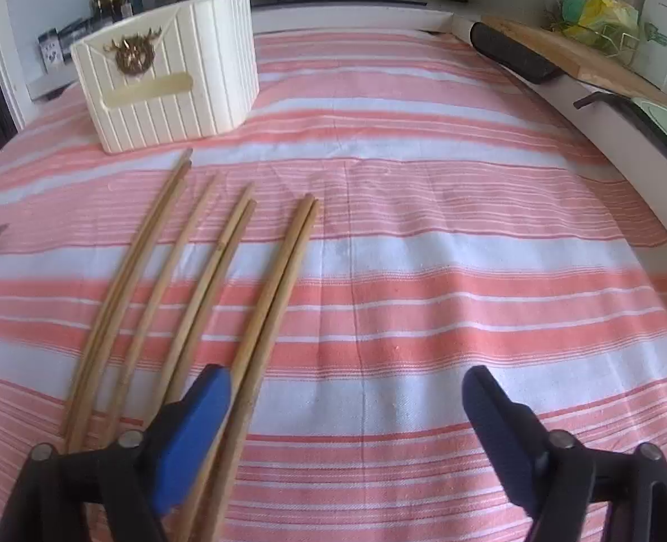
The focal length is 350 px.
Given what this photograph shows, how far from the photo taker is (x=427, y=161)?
0.244 metres

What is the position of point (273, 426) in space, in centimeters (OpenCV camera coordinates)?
(-2.5, 6.3, 13.0)

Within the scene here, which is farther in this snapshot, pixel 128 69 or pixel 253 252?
pixel 128 69

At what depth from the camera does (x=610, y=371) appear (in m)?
0.131

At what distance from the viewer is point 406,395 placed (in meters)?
0.136

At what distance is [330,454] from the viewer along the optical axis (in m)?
0.122

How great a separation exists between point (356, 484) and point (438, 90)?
378 mm

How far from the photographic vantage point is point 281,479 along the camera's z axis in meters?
0.115

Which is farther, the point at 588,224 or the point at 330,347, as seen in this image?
the point at 588,224

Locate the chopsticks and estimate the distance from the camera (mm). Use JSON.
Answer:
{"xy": [209, 291], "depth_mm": 171}

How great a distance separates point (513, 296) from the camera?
0.165 m

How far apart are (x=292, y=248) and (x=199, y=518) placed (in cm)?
14.3

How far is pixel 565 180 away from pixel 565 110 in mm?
140

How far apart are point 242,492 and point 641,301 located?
24.3 cm

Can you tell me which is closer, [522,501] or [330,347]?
[522,501]

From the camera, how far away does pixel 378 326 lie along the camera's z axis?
159 mm

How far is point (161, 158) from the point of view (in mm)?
263

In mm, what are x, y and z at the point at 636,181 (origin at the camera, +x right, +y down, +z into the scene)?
(268, -80, 212)
